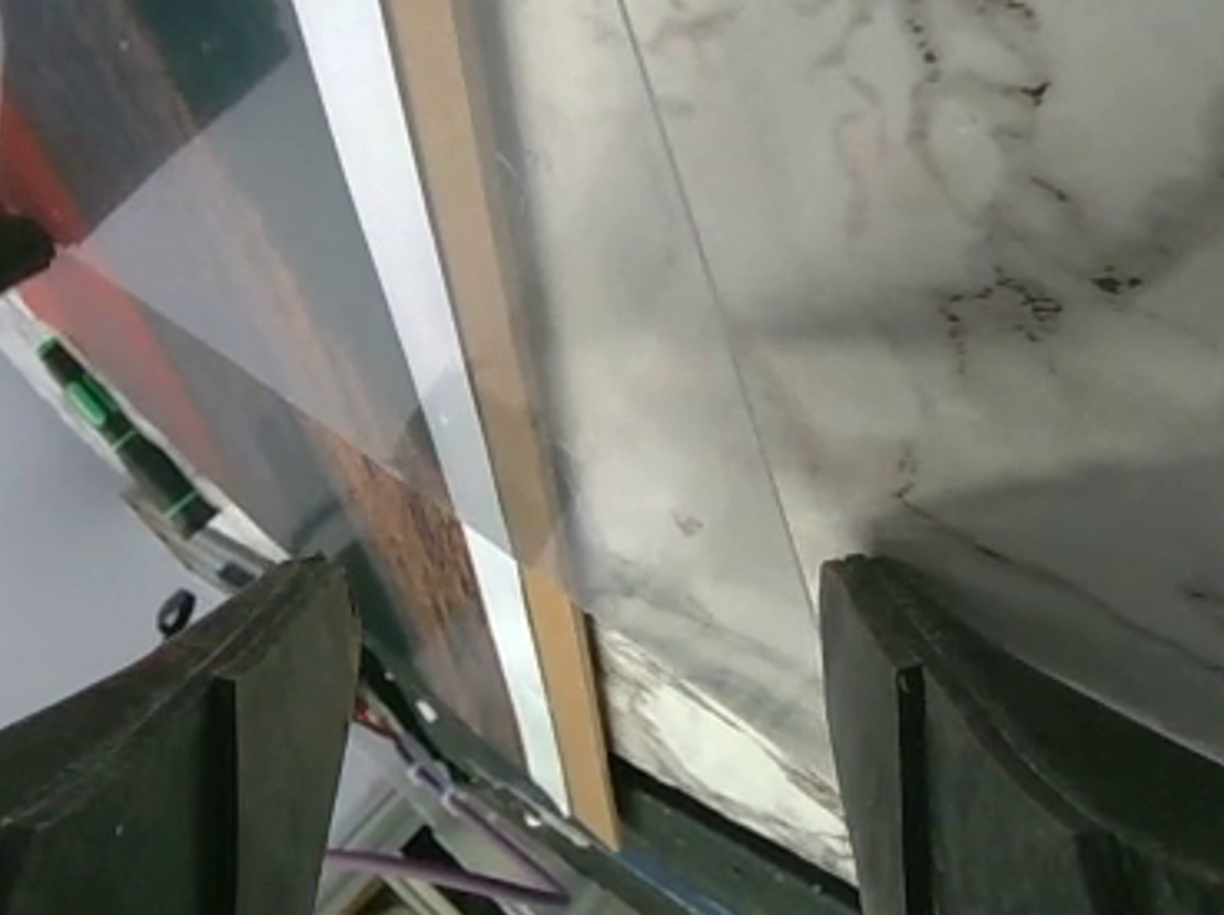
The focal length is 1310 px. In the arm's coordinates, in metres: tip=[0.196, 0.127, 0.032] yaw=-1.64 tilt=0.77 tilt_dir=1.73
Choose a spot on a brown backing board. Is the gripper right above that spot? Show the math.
Brown backing board: at (439, 11)
Spot straight below the gripper: (710, 461)
Offset right in the picture ≈ -0.036 m
Offset up in the picture ≈ 0.050 m
Picture right, in the arm's axes = (cos(yaw), sin(yaw)) = (cos(-1.64), sin(-1.64)) = (-0.069, -0.998)
Picture up, in the arm's axes = (-sin(yaw), cos(yaw)) = (0.998, -0.069)
Move = offset right · picture right + offset up · picture up = -0.036 · (-0.069, -0.998) + 0.050 · (0.998, -0.069) = (0.052, 0.032) m
New position = tip + move = (0.196, 0.127) + (0.052, 0.032) = (0.248, 0.159) m
Length of the move = √(0.052² + 0.032²) = 0.061 m
Lined up (within 0.02 m)? 0.061 ≥ 0.02, so no
